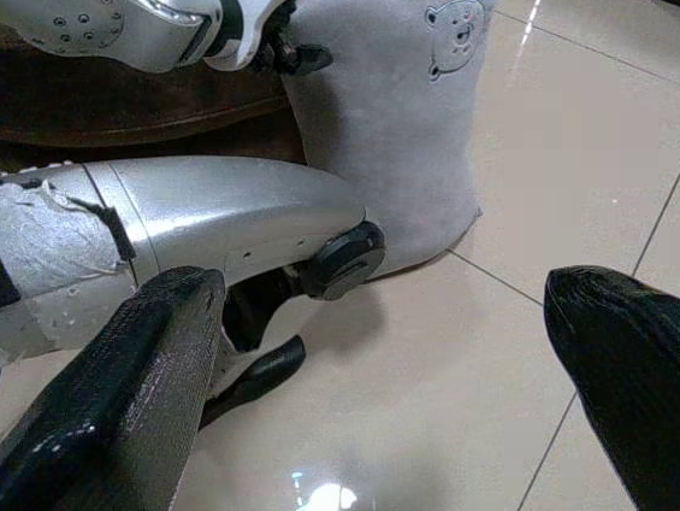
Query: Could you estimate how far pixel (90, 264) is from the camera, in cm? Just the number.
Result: 23.6
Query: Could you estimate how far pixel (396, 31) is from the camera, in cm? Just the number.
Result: 44.3
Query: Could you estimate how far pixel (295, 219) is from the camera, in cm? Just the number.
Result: 33.9
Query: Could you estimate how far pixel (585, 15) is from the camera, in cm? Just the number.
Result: 90.6
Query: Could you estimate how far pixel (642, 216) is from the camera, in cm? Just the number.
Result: 72.6
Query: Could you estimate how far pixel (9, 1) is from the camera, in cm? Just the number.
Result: 24.3
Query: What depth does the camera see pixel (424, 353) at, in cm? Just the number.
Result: 64.6
